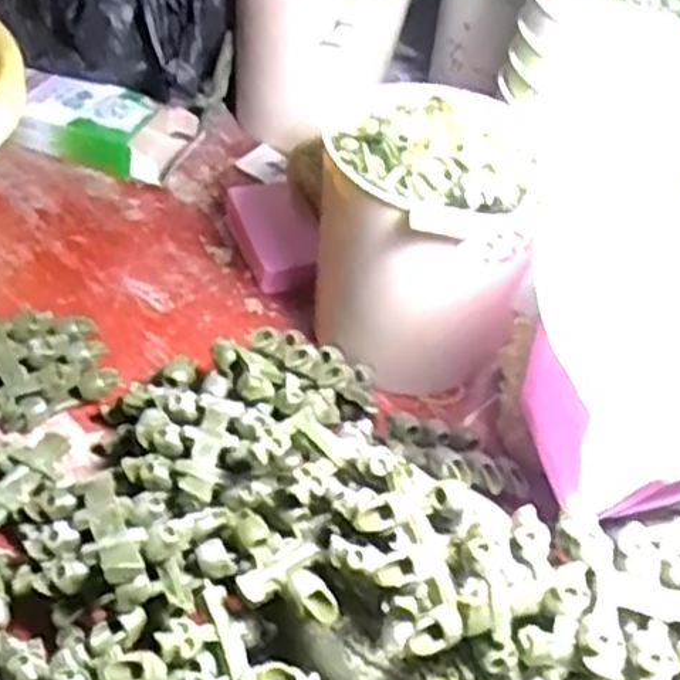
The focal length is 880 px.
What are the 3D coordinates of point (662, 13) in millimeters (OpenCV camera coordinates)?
(151, -153, 409)

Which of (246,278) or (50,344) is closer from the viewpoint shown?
(50,344)

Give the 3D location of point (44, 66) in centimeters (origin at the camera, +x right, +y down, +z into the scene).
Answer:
(-19.2, -17.8, 56.9)

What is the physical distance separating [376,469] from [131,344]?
17.1 cm

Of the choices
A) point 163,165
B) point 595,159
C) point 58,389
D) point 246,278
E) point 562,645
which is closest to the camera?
point 562,645

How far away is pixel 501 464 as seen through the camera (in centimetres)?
40.1

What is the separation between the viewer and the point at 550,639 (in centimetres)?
29.8

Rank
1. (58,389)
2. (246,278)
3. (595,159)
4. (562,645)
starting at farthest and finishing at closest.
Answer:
(246,278) → (595,159) → (58,389) → (562,645)

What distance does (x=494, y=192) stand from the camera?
37.1 cm

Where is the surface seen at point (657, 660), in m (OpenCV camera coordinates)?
(0.107, 0.107, 0.297)

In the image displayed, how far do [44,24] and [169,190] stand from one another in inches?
5.37

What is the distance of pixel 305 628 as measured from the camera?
32.7 cm

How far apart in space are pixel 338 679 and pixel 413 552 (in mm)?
54

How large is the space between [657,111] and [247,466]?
267 millimetres

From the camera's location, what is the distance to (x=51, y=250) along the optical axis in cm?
49.2

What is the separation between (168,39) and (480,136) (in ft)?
0.823

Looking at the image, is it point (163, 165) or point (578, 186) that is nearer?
point (578, 186)

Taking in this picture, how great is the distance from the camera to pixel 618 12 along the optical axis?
0.409m

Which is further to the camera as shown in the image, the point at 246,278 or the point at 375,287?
the point at 246,278

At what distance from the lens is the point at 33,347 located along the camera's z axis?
0.409 metres

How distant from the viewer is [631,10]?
1.345 ft

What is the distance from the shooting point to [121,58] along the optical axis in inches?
21.73

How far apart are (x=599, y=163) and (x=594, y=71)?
0.161 feet
